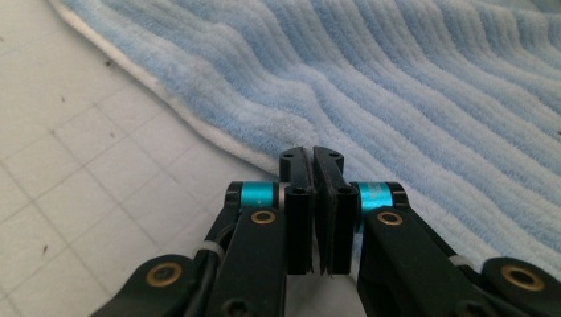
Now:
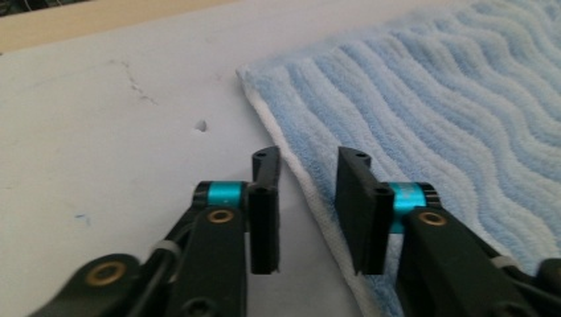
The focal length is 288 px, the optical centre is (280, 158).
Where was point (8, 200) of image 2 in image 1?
out of view
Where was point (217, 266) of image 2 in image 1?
on the gripper
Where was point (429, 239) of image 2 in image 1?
on the gripper
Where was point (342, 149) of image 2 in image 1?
on the gripper
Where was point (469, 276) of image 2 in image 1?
on the gripper
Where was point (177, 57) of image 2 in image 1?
out of view
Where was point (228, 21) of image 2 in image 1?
out of view
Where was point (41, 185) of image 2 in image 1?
out of view
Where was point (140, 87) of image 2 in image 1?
out of view
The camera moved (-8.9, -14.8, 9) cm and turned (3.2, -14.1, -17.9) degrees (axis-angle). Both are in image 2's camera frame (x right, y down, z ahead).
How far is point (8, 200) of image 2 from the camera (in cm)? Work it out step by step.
Match in image 1: out of view, so can't triangulate
Estimated depth ≈ 10.9 cm
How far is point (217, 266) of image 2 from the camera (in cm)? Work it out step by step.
Match in image 1: it moves with the camera, so can't triangulate
Estimated depth ≈ 5.4 cm
